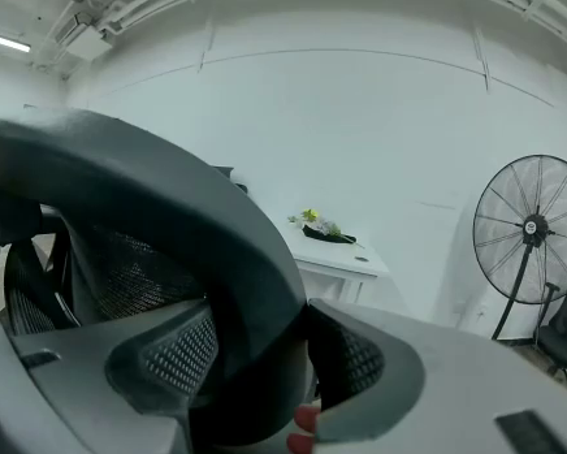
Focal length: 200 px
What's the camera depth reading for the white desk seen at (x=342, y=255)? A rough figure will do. I'd say 3 feet.
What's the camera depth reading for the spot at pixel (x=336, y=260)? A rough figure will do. I'd say 3 feet.
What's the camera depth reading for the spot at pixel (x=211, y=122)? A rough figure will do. I'd say 5 feet.
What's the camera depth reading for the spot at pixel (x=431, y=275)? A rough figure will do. I'd say 4 feet.
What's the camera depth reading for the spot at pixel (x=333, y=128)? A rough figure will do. I'd say 4 feet.
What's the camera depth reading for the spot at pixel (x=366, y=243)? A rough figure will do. I'd say 5 feet.
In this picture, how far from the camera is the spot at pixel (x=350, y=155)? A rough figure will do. Its depth is about 4 feet.
